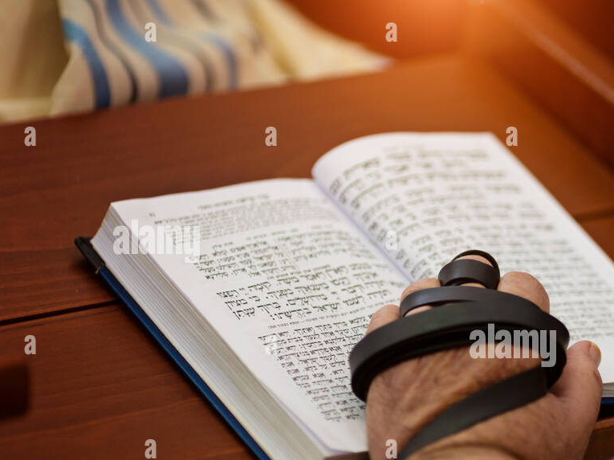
Tell me the distance from the viewpoint to the open book seen at 347,263. No need to be exact.
=> Approx. 35 in.
